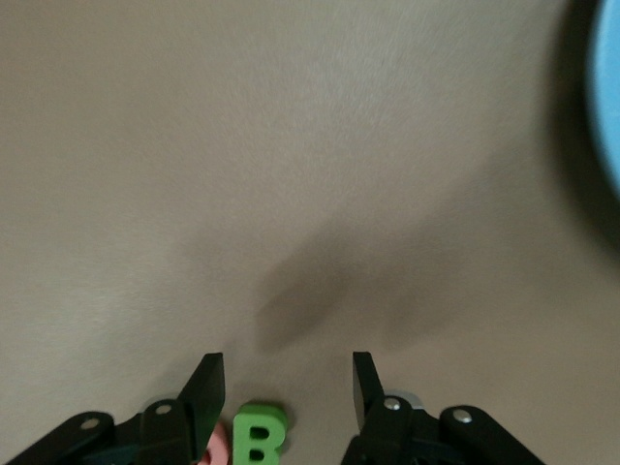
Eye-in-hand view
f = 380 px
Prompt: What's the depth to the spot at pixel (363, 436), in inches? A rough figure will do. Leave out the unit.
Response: 4

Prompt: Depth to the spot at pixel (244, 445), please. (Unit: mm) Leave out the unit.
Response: 181

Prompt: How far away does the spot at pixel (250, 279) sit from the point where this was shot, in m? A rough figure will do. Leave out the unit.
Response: 0.18

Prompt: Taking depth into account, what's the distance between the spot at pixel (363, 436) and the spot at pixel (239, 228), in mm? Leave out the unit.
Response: 107

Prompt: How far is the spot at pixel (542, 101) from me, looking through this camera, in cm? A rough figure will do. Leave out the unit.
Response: 16

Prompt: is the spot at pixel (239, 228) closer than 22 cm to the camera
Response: yes

